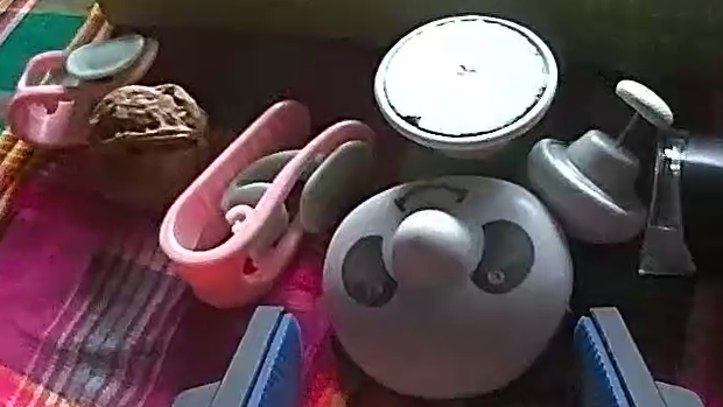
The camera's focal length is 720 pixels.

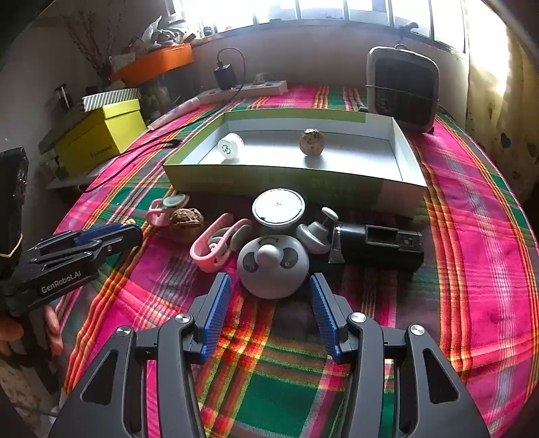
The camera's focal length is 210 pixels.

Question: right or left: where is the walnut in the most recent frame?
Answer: Left.

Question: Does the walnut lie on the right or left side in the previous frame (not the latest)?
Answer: Left.

